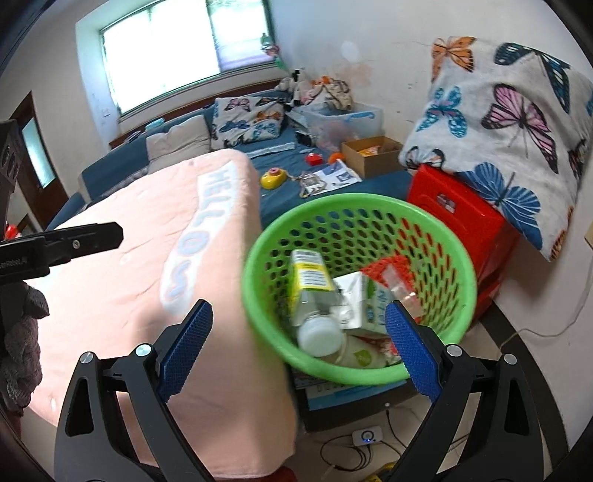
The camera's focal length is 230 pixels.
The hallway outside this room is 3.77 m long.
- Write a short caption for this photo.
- A two-fingered gripper faces a green basket of bottles and packages in a cluttered room with a blue sofa.
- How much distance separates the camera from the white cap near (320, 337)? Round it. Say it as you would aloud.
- nineteen centimetres
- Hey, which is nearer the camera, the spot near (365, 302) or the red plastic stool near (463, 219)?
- the spot near (365, 302)
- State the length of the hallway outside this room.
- The hallway outside this room is 3.77 m long.
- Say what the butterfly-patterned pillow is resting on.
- The butterfly-patterned pillow is resting on a red box-like object.
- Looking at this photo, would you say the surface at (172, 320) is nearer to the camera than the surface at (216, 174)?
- yes
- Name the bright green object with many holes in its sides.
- A plastic basket
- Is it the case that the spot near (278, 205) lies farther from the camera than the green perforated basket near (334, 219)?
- yes
